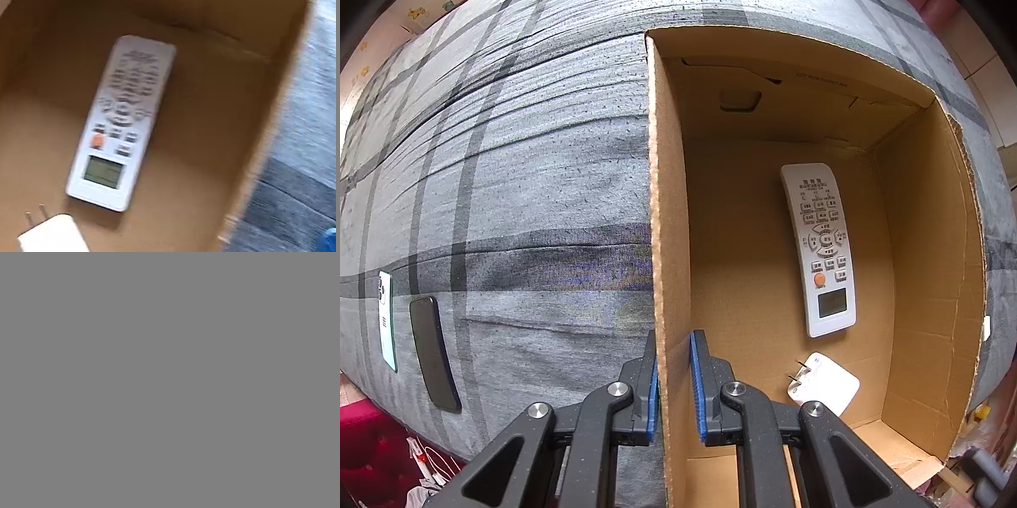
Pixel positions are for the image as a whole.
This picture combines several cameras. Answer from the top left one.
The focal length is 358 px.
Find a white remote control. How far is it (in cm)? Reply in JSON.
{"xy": [123, 124], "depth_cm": 25.5}
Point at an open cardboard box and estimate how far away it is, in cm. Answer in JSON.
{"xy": [232, 134], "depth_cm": 26.4}
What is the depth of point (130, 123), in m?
0.254
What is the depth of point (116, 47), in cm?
26.4
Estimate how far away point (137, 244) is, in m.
0.258
